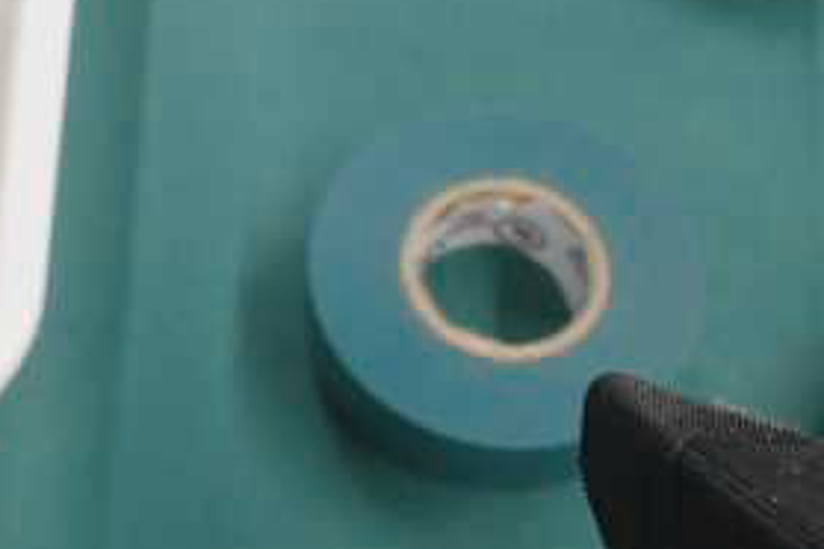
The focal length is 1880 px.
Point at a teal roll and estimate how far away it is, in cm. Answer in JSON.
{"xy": [465, 402], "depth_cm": 32.0}
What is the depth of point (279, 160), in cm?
36.3
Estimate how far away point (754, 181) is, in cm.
36.5
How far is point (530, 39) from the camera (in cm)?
37.8
